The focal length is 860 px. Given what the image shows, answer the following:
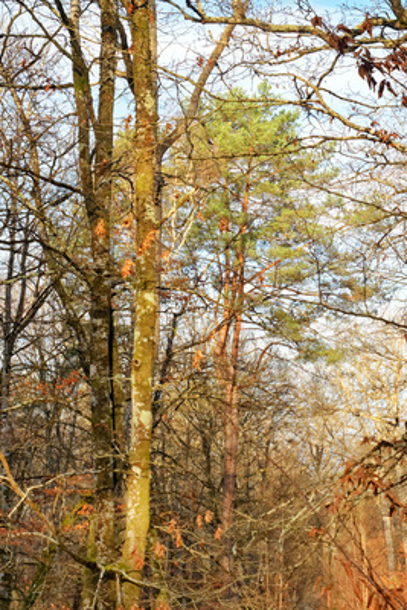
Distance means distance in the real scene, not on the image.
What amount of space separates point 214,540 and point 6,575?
10.7 ft

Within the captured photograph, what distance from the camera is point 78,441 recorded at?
15.6m

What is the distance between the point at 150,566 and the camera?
7079mm

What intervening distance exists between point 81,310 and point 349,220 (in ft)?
11.6

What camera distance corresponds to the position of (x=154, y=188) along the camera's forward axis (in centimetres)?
764

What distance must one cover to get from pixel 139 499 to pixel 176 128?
321 cm

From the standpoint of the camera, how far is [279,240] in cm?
1943

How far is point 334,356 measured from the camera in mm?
19431

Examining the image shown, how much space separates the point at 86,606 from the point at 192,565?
142 inches

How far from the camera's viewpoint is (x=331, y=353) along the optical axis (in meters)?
19.5

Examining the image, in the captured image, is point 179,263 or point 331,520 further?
point 179,263

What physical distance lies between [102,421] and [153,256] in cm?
147

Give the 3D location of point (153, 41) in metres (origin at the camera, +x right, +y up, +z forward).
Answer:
(-0.51, 2.66, 8.57)

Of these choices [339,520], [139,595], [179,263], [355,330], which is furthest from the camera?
[355,330]

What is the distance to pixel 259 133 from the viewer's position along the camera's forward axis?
18.1 metres

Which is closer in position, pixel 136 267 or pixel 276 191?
pixel 136 267

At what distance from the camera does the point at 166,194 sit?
889 centimetres

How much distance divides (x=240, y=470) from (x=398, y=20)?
1361 cm

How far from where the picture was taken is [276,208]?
1854cm

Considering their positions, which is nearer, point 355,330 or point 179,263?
point 179,263

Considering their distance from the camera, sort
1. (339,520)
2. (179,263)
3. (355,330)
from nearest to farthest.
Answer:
(339,520)
(179,263)
(355,330)

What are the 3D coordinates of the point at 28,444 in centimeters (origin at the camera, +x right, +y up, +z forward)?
(-237, -188, 1151)

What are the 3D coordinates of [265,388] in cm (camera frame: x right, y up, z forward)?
(131, -175, 1834)
